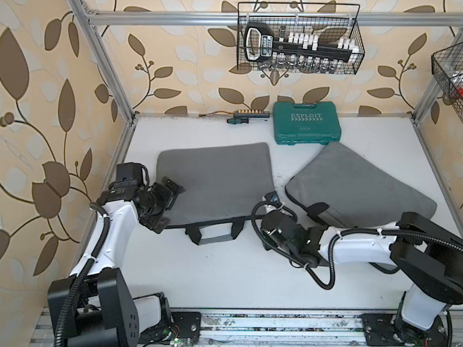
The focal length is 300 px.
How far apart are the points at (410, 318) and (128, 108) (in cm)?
114.8
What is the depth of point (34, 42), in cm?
75.6
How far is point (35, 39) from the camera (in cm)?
75.6
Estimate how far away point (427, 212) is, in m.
0.948
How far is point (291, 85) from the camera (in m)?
1.160
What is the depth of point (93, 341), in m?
0.414
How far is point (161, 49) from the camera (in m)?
1.043
